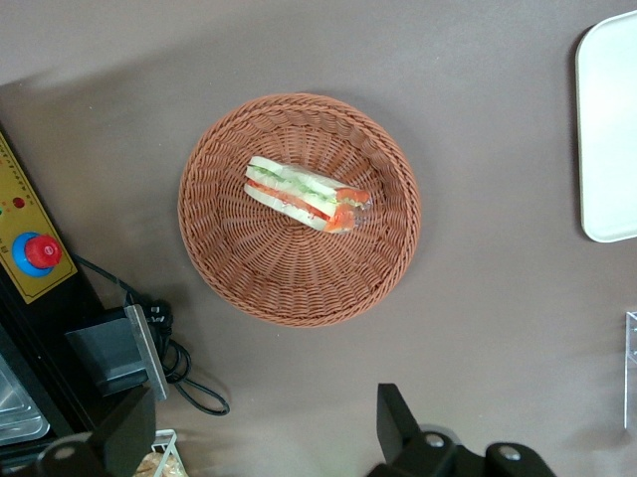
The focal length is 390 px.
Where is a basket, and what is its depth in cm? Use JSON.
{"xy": [299, 287], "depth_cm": 53.0}
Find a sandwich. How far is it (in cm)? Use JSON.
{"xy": [304, 193], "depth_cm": 41.9}
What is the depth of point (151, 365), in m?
0.463
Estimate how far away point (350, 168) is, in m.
0.479
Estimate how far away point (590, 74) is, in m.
0.438
